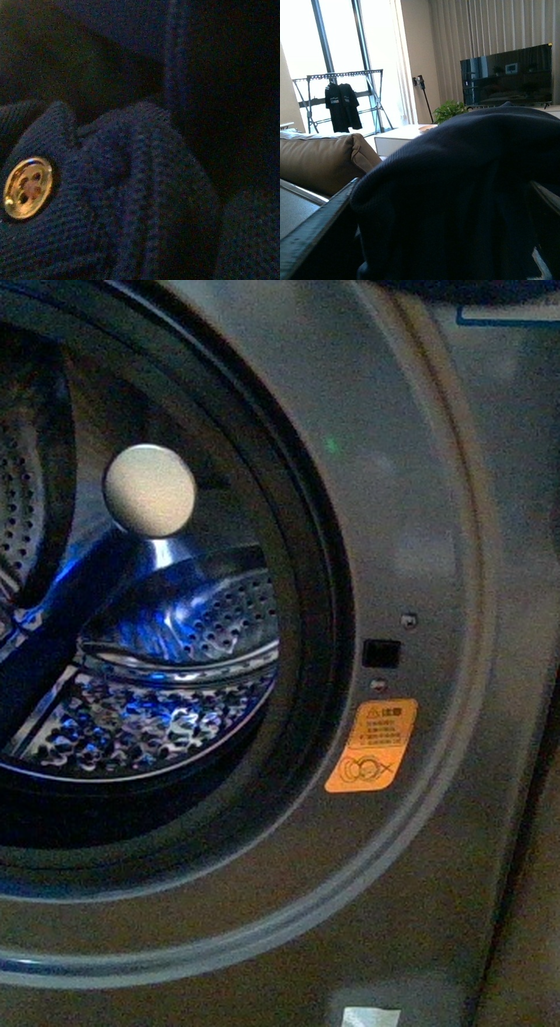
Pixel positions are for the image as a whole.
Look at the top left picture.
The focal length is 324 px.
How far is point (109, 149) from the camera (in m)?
0.062
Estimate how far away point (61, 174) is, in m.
0.065
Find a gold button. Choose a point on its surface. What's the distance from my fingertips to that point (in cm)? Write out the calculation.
Where the fingertips would meet: at (167, 205), depth ≈ 10.0 cm
Gold button: at (29, 188), depth ≈ 6.5 cm
Forward = object depth - fingertip depth = 6.5 - 10.0 = -3.5 cm
Right of the fingertips ≈ -3.1 cm
Down from the fingertips ≈ -1.1 cm
Distance = √(forward² + right² + down²) = √((-3.5)² + (-3.1)² + (-1.1)²) = 4.8 cm
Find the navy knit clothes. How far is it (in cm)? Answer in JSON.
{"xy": [150, 203], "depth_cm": 5.8}
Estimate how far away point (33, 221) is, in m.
0.062
